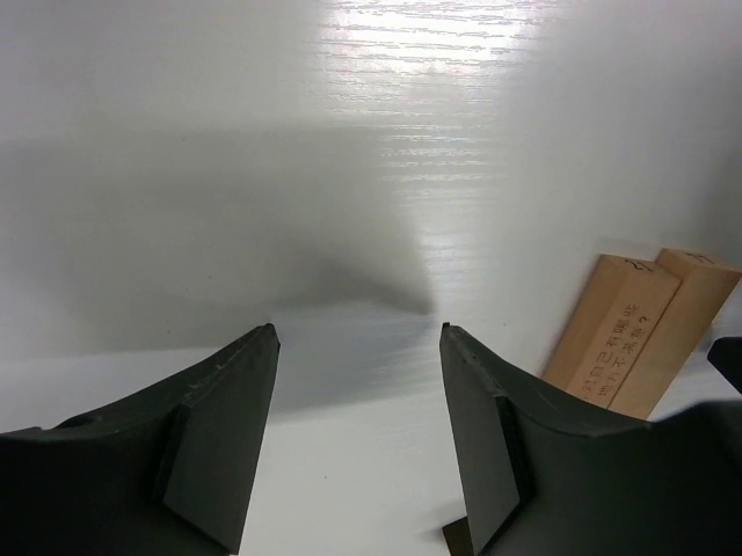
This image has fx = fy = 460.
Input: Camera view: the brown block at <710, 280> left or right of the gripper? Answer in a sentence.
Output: Horizontally, the brown block at <710, 280> is offset from the gripper to the right.
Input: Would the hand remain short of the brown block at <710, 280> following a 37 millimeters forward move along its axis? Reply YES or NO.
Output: NO
